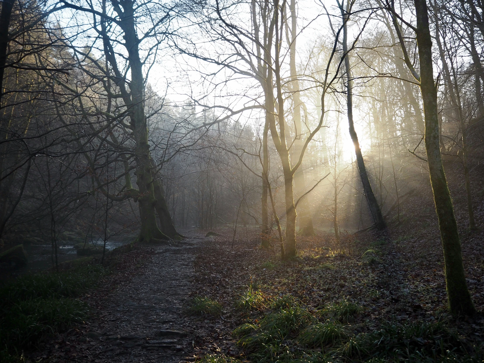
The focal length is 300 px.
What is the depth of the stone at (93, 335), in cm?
462.1
